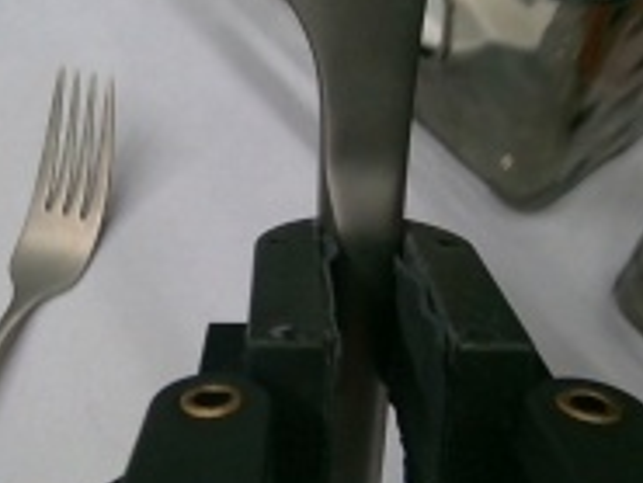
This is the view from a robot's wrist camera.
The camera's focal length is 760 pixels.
Operator: what depth is the spot at column 81, row 443 at
Use inches. Digits only.
Robot: 7.1
Operator: How much distance separates the camera from the spot at column 609, row 432 (inches)? Digits only.
Robot: 2.6
Operator: How far is the table knife near column 356, row 19 from me, looking through this camera (inches)? Digits only.
Robot: 3.4
Operator: Determine the distance from the spot at column 467, row 88 to the spot at column 519, row 53. Use inches. Digits only.
Robot: 1.0
Operator: Where along the depth axis is the spot at column 467, row 88, counting from the camera (inches)? Digits only.
Robot: 7.2
Operator: Checking: how far is the spot at column 81, row 443 from the table knife near column 356, row 19 (inches)? Digits only.
Robot: 5.3
